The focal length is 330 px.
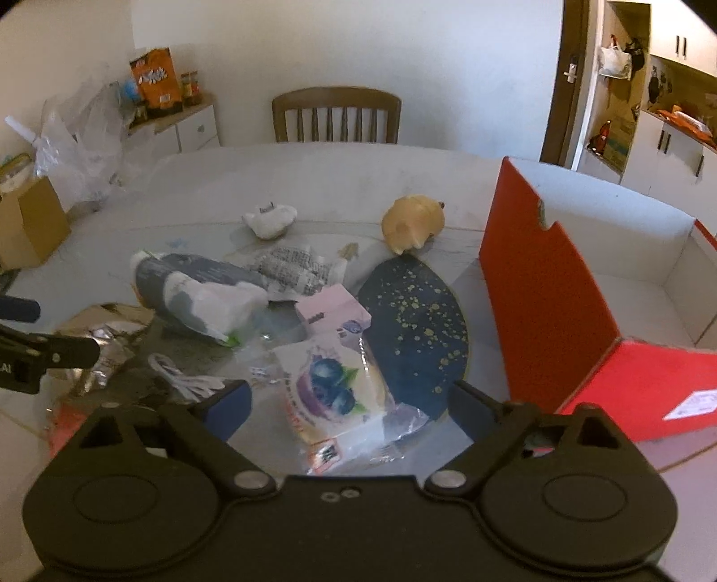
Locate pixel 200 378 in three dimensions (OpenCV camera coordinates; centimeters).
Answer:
(-10.1, 4.7, 20.3)

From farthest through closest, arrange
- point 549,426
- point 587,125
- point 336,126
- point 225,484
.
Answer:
point 587,125 → point 336,126 → point 549,426 → point 225,484

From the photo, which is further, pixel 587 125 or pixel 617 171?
pixel 587 125

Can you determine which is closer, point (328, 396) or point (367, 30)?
point (328, 396)

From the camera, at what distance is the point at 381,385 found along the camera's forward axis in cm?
17.0

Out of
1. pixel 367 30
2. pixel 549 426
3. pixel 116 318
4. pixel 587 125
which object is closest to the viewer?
pixel 549 426

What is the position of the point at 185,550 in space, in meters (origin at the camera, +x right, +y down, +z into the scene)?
(-0.025, 0.036, 0.036)

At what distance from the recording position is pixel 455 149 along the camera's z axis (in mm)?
1125

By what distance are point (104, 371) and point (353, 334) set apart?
175mm

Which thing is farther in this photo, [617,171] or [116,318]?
[617,171]

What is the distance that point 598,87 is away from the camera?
1.720 metres

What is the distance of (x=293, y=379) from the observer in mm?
164

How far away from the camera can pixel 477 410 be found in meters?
0.106

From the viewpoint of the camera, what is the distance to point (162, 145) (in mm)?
770

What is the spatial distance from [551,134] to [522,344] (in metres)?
3.070

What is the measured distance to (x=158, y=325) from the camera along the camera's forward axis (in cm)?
24.9

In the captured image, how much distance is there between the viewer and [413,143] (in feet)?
3.703

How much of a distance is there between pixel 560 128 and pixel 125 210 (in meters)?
3.184

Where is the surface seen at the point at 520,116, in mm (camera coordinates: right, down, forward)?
(630, -719, 987)

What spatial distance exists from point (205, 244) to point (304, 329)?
0.563ft

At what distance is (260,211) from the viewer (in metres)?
0.330

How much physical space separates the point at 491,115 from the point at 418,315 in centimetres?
113.3

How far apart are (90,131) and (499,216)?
2.443ft
